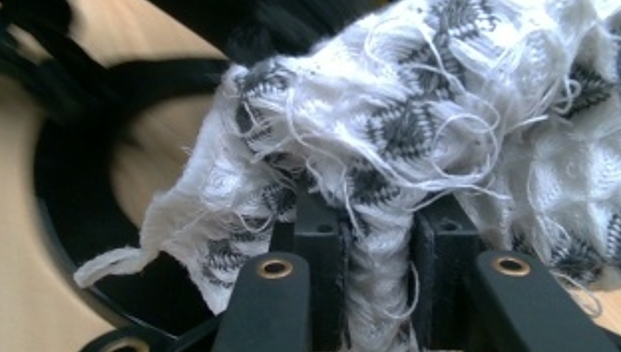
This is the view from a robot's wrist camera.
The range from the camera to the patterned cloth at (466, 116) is 3 inches.
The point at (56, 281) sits 8 inches from the camera.
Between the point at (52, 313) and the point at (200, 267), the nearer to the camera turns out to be the point at (200, 267).
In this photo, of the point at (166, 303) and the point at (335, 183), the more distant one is the point at (166, 303).
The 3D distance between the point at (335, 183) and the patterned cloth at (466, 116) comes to 1 inch.
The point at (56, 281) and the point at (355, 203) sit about 7 inches from each other.
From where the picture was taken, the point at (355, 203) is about 3 inches away.
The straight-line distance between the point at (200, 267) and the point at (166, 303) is 4 inches.
